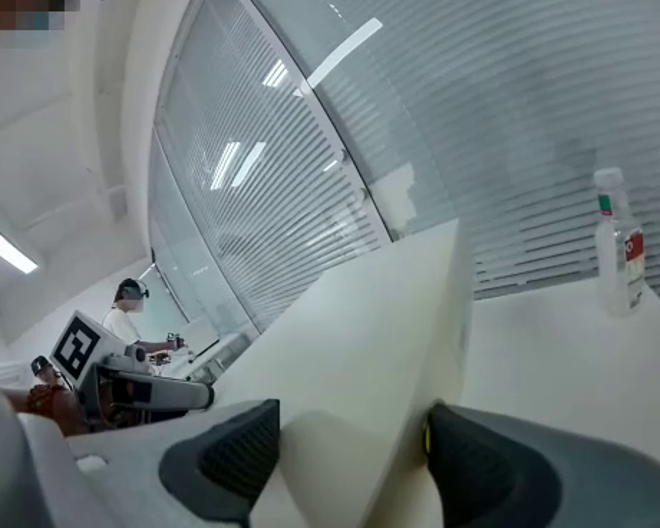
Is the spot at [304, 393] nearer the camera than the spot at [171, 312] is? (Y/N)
Y

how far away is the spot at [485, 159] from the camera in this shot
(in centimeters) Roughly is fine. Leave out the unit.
35

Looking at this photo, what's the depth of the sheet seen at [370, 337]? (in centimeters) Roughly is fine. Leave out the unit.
11

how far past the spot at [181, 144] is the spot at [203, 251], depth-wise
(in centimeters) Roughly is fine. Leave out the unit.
32

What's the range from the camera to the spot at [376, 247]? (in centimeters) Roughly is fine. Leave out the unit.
59

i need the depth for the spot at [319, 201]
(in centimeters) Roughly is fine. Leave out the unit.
66

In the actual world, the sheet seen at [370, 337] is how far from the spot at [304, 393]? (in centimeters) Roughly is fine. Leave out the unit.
5

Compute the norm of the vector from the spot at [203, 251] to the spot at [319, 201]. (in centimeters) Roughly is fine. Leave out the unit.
113

